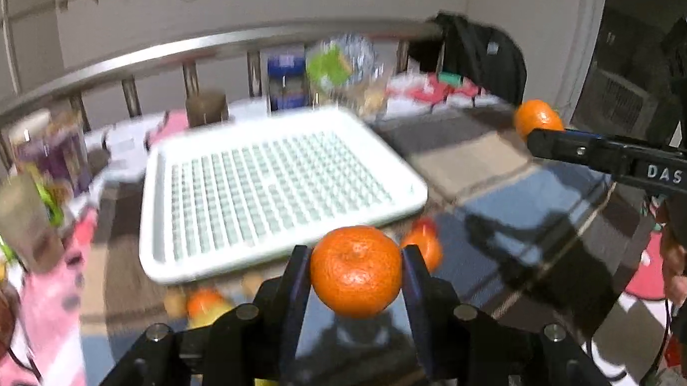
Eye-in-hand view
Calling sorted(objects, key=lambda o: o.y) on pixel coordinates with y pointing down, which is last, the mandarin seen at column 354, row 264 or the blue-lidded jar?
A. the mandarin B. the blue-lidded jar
A
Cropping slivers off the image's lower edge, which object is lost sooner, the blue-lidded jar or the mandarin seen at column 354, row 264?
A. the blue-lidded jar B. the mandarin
B
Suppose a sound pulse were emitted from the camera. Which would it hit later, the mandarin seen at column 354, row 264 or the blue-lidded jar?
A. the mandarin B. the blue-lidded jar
B
